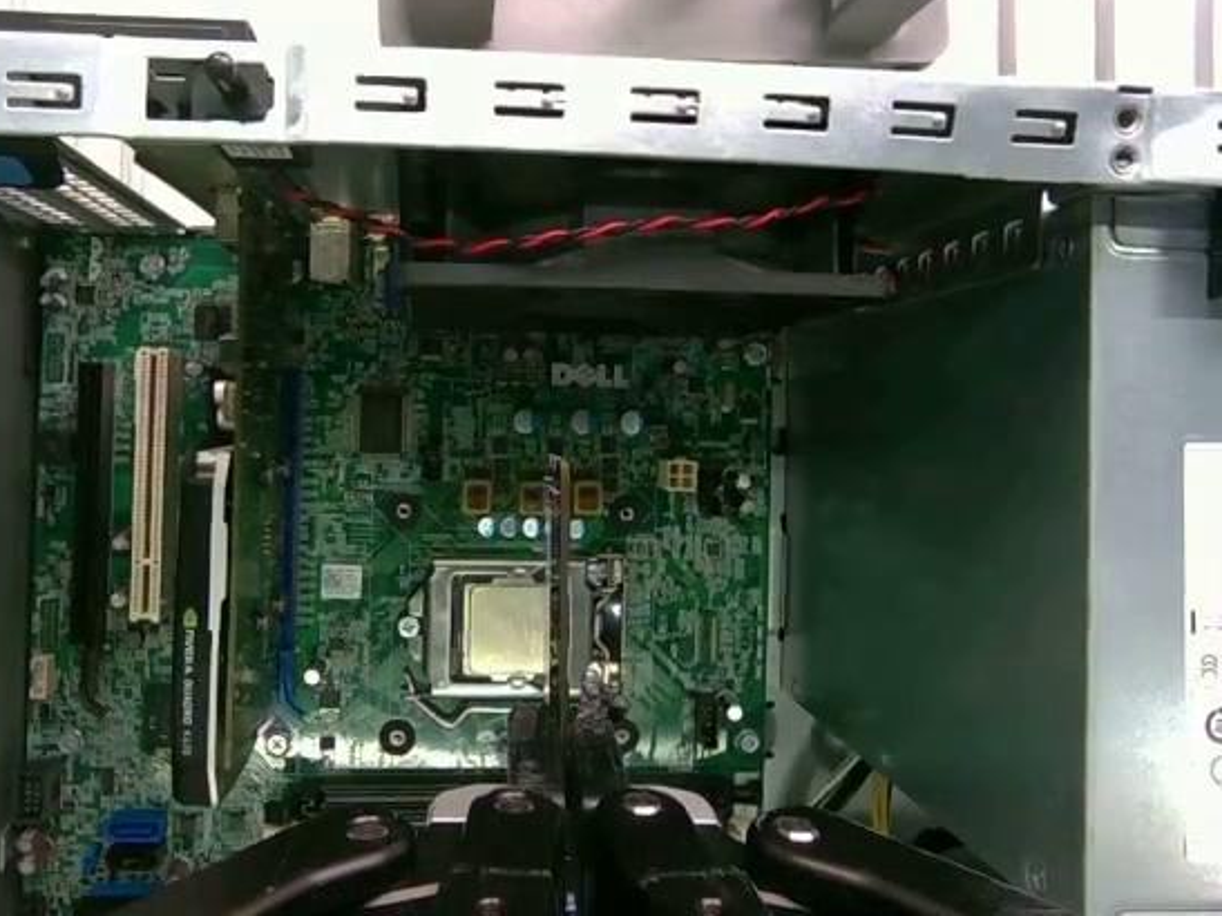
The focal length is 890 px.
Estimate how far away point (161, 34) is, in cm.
14.5
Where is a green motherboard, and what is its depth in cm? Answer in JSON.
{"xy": [369, 597], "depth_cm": 29.3}
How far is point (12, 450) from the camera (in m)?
0.28
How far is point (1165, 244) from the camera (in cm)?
16.4
